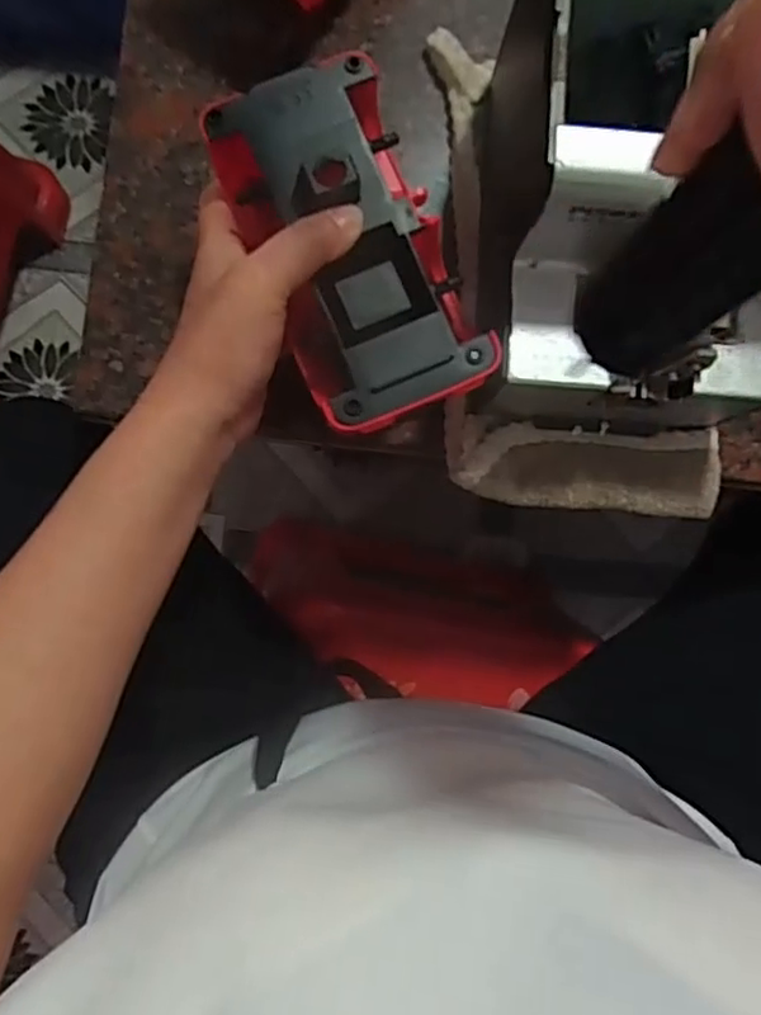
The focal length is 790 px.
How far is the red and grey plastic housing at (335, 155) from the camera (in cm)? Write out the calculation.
Endpoints: (273, 78), (423, 406)
Real size ≈ 15.6 cm
Size in the image = √((423 − 273)² + (406 − 78)²) = 361 px
Depth = focal length × real size / size in the image = 790 × 15.6 / 361 = 34.1 cm
